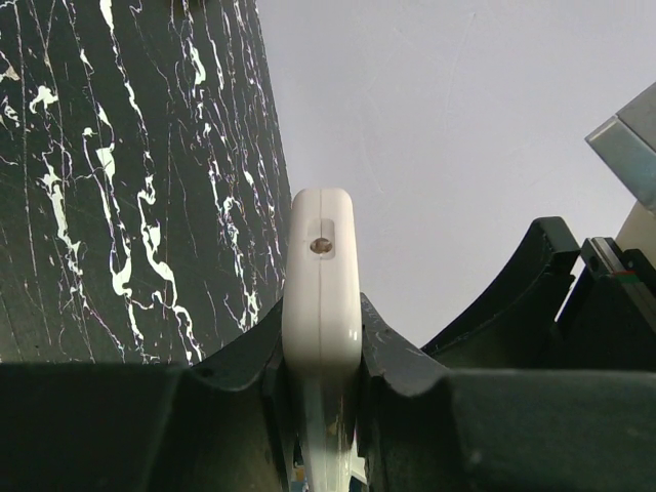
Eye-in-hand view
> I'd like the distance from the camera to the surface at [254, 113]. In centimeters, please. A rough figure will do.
54 cm.
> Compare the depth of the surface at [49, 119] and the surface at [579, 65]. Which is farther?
The surface at [579, 65].
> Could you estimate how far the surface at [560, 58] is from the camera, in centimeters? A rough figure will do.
63 cm.
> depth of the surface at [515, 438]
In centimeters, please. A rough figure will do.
3 cm.
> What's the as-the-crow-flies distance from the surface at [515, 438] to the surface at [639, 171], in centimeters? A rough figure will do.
10 cm.
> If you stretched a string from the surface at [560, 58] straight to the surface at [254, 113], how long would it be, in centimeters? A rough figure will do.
49 cm.
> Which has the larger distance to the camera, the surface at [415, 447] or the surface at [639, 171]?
The surface at [639, 171].
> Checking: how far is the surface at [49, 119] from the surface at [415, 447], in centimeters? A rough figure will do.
25 cm.
